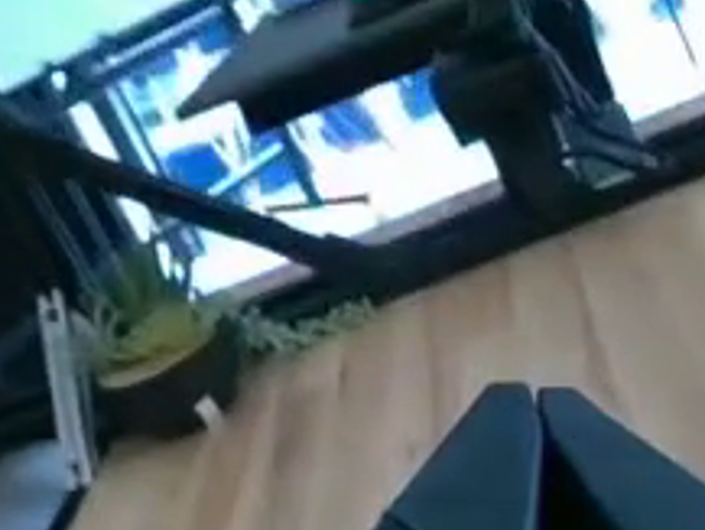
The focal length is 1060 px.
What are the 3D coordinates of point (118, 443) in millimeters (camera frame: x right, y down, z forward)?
(-167, 129, 780)

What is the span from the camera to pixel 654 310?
23.86 inches

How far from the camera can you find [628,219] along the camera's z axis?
0.734 m

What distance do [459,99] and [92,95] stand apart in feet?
7.093

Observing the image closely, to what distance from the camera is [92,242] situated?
75.4cm

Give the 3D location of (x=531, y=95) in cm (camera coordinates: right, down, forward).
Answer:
(12.6, -11.8, 73.0)

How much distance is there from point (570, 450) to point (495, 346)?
575 mm

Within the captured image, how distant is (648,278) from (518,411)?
575 millimetres

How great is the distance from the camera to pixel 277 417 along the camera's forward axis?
0.701 metres

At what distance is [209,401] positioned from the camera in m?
0.737

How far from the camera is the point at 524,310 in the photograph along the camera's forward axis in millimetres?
682

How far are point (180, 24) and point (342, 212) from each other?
220.4cm

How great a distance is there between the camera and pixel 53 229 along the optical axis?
29.07 inches

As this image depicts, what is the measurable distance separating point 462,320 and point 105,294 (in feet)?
0.809

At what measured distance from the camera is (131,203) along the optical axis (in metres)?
0.756

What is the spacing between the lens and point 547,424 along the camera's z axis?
94 millimetres

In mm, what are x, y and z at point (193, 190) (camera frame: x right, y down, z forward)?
(-113, -54, 770)

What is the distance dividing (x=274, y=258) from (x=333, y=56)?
30.2 cm
